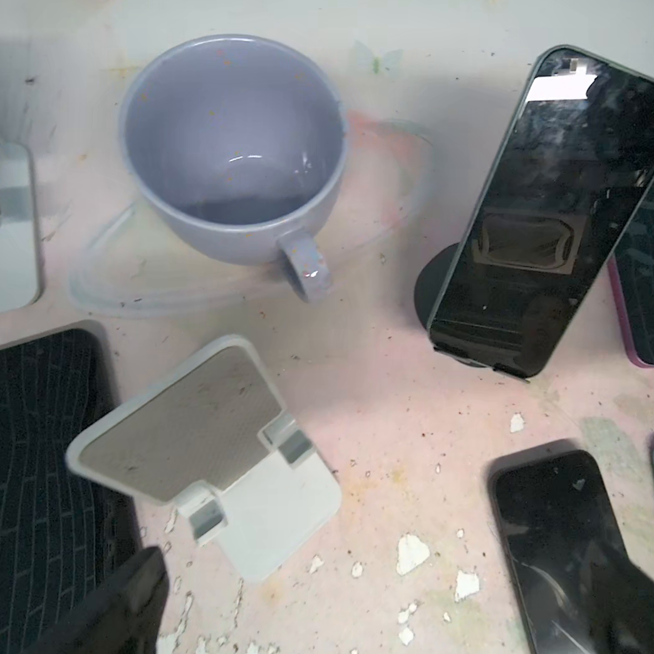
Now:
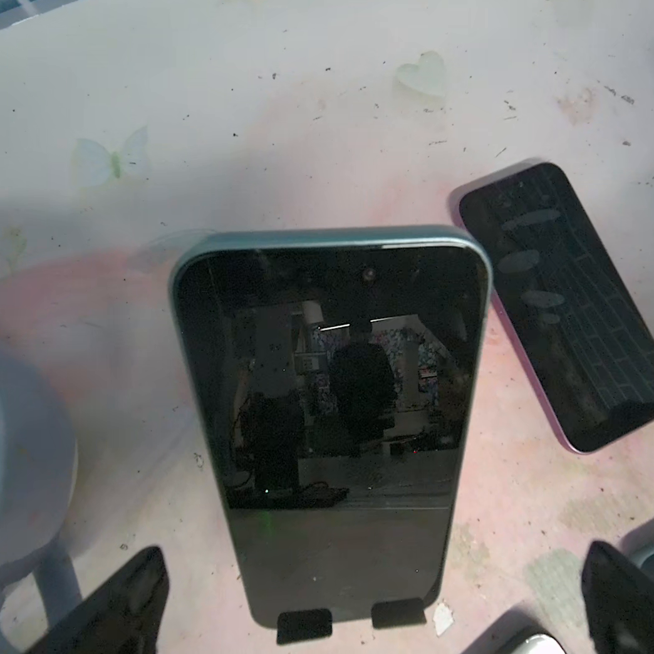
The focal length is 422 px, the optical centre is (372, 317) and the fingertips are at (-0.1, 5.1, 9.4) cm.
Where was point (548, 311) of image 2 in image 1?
[644, 266]
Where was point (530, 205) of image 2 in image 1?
[649, 197]
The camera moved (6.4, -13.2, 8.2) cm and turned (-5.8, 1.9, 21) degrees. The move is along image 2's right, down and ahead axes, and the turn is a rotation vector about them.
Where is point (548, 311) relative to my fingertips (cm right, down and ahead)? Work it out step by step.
Match in image 1: (644, 266)
Lens distortion: small
With the camera's turn undone = (644, 266) rotated by (5.8, -1.9, -21) degrees = (588, 131)
Parallax in y = 131 - 311 = -180 px
Pixels from centre = 131 - 317 = -186 px
Depth = (focal length · move down - pixels from centre · move ahead) / parallax = (422 · (-13.2) - (-186) · 8.2) / (-180) = (-5570.4 - (-1525.2)) / (-180) = -4045.2 / (-180) = 22.5 cm
Right of the camera = (x - centre x) · depth / focal length = (548 - 372) · 22.5 / 422 = 9.4 cm
Down from the camera = (y - centre y) · depth / focal length = (311 - 317) · 22.5 / 422 = -0.3 cm
From the fingertips = (right, down, depth) - fingertips = (9.4, -0.3, 22.5) - (-0.1, 5.1, 9.4) = (9.5, -5.4, 13.1) cm
Would the fingertips close on that exact spot? no
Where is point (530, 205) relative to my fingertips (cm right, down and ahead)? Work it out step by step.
Match in image 1: (649, 197)
Lens distortion: small
With the camera's turn undone = (649, 197) rotated by (5.8, -1.9, -21) degrees = (572, 60)
Parallax in y = 60 - 205 = -145 px
Pixels from centre = 60 - 317 = -257 px
Depth = (focal length · move down - pixels from centre · move ahead) / parallax = (422 · (-13.2) - (-257) · 8.2) / (-145) = (-5570.4 - (-2107.4)) / (-145) = -3463 / (-145) = 23.9 cm
Right of the camera ≈ 9.0 cm
Down from the camera ≈ -5.9 cm
From the fingertips = (right, down, depth) - fingertips = (9.0, -5.9, 23.9) - (-0.1, 5.1, 9.4) = (9.1, -11.0, 14.5) cm
Would the fingertips close on that exact spot? no
